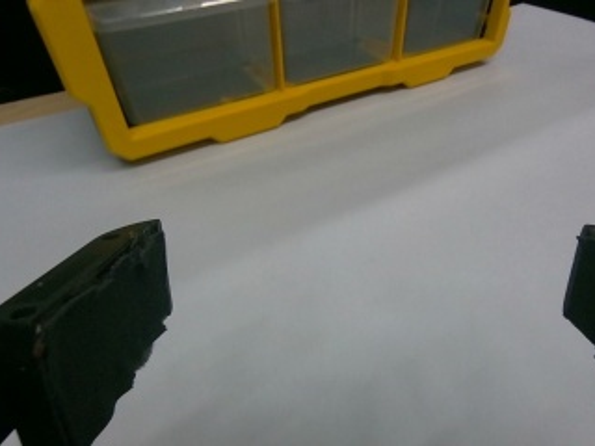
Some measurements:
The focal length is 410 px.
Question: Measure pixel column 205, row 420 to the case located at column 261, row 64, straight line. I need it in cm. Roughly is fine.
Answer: About 25 centimetres apart.

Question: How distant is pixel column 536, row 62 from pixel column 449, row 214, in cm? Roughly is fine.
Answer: That's roughly 29 centimetres.

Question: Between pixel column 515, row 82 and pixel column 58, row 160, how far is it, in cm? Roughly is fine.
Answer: 41 centimetres

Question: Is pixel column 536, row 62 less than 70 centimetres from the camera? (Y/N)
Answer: Y

